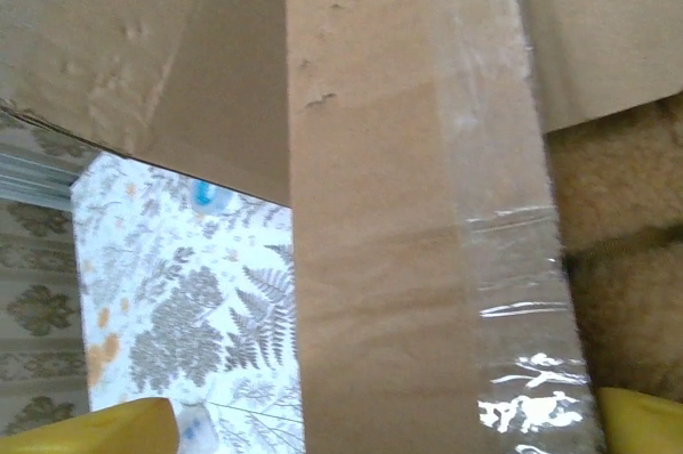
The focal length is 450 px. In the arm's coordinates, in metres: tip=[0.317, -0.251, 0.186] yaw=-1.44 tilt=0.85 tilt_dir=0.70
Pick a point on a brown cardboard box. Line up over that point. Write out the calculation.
Brown cardboard box: pixel (435, 303)
Where the gripper would land: (398, 410)
Error right in the picture ≈ 0.010 m
Error up in the picture ≈ 0.024 m
Picture right, in the arm's axes = (cos(yaw), sin(yaw)) = (cos(-1.44), sin(-1.44)) = (0.130, -0.991)
Picture up, in the arm's axes = (-sin(yaw), cos(yaw)) = (0.991, 0.130)
Move = error right × picture right + error up × picture up = 0.010 × (0.130, -0.991) + 0.024 × (0.991, 0.130) = (0.025, -0.007) m
Goal = tip + move = (0.317, -0.251) + (0.025, -0.007) = (0.342, -0.258) m
Distance to move = √(0.025² + (-0.007)²) = 0.026 m
Lined up to begin with (within 0.02 m)? 0.026 ≥ 0.02, so no
